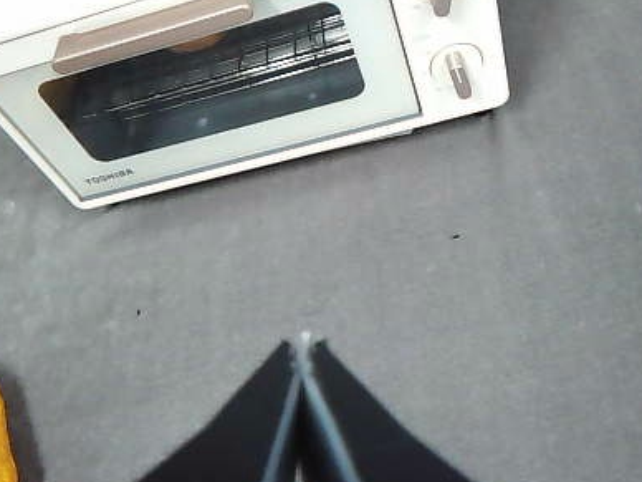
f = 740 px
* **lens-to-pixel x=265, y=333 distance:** 53.0 centimetres
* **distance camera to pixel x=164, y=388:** 52.9 centimetres
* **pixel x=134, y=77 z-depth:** 51.6 centimetres
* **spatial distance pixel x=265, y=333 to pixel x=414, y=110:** 19.8 centimetres
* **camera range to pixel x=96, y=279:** 60.2 centimetres
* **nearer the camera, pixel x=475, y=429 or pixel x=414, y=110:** Pixel x=475, y=429
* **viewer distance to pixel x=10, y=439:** 54.0 centimetres
